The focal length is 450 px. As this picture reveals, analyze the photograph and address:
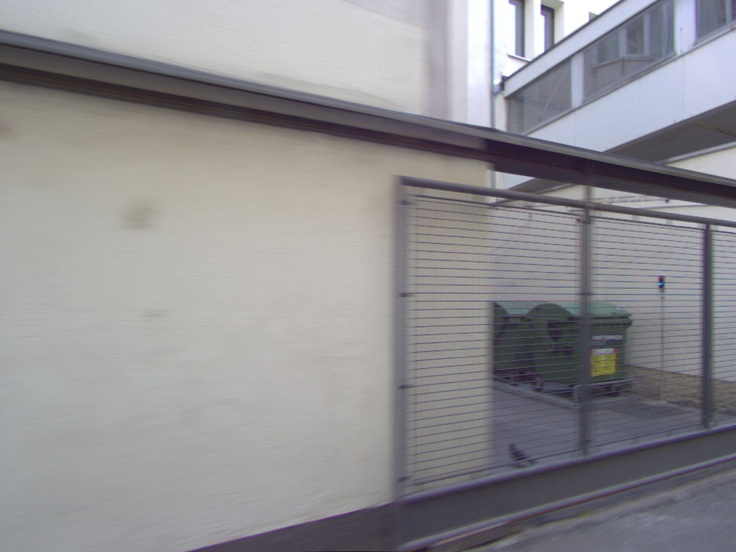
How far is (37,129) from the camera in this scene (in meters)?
1.77

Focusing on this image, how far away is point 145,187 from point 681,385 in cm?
765

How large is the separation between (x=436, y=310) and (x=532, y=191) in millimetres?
981

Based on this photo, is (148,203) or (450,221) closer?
(148,203)

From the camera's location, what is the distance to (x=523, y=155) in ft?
9.75

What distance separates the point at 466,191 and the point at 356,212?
71 centimetres

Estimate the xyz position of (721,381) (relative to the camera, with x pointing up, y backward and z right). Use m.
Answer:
(-1.39, -6.32, 4.86)

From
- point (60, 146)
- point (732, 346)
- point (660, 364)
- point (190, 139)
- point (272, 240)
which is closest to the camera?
point (60, 146)

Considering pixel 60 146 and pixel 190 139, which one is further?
pixel 190 139

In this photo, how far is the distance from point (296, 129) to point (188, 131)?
0.52 m

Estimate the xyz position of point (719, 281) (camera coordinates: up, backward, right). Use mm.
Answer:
(-70, -6388, 4866)

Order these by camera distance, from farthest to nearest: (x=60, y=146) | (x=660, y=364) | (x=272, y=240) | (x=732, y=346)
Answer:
(x=660, y=364) > (x=732, y=346) > (x=272, y=240) > (x=60, y=146)

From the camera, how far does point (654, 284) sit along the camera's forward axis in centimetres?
720

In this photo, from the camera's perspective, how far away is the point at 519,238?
9779 millimetres

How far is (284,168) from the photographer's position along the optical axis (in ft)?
7.38

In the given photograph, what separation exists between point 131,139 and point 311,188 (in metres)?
0.84

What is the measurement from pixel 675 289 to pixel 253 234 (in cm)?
704

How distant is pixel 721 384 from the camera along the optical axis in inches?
251

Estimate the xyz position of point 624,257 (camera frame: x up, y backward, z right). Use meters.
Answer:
(0.30, -7.66, 4.28)

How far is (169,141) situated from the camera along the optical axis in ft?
6.57

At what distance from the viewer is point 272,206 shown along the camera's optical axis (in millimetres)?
2217

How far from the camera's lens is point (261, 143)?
2.19 metres
